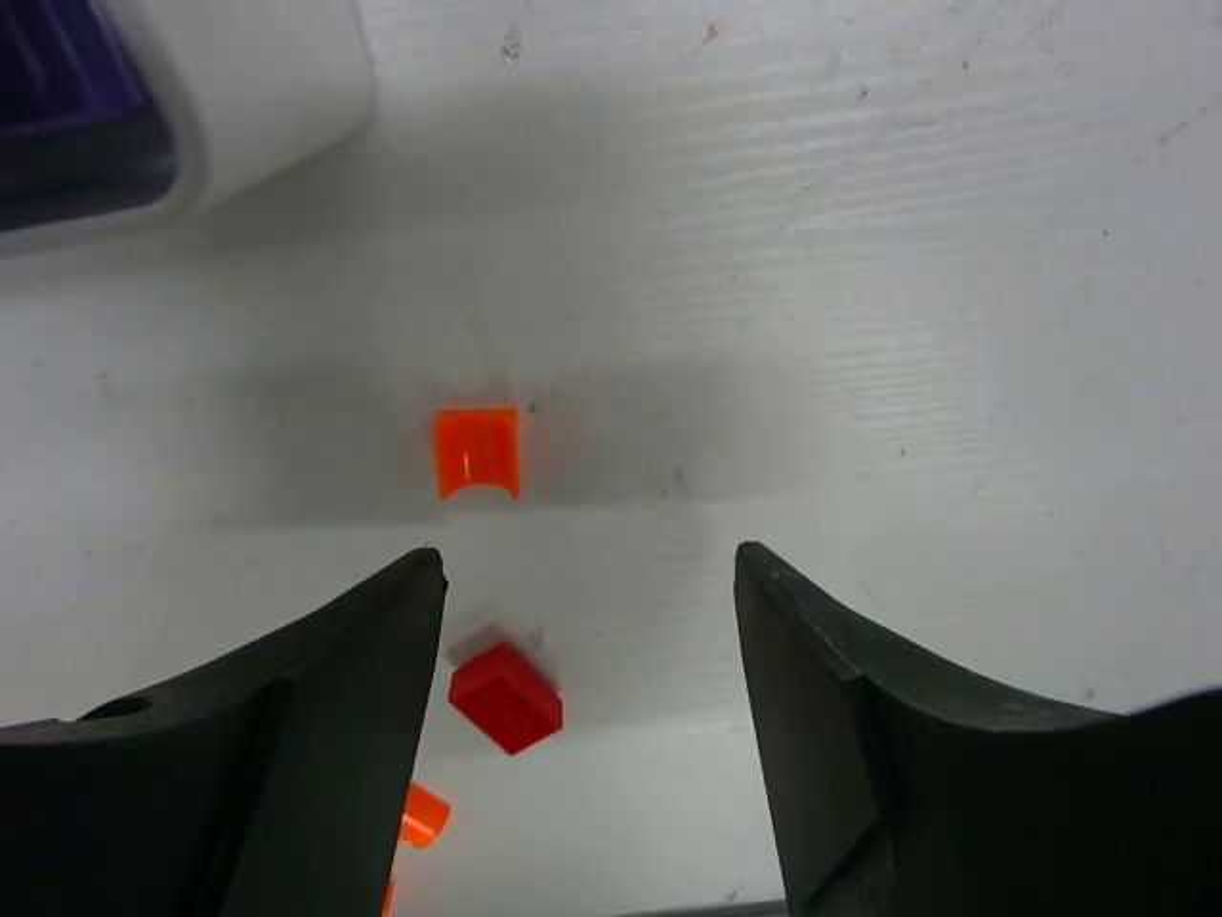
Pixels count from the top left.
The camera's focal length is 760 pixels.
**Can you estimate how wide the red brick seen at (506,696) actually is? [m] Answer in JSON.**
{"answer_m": 0.026}

